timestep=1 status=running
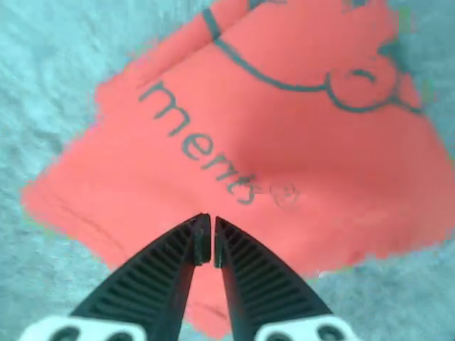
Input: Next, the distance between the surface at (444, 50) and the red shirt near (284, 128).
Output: around 0.077 m
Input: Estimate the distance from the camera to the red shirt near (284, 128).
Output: around 0.157 m
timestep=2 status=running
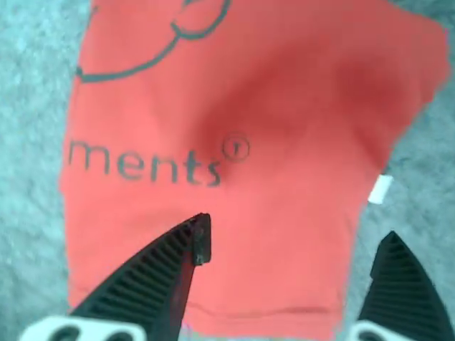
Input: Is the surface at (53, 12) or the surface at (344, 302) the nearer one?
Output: the surface at (53, 12)
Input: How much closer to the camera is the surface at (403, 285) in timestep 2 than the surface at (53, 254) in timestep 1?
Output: 0.113 m
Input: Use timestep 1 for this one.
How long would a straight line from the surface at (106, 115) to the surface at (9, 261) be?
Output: around 0.123 m
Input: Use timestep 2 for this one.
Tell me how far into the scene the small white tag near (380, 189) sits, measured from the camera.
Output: around 0.161 m
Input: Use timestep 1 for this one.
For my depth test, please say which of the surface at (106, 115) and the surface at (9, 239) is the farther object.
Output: the surface at (9, 239)
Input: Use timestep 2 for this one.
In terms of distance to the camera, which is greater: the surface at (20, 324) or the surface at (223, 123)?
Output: the surface at (20, 324)
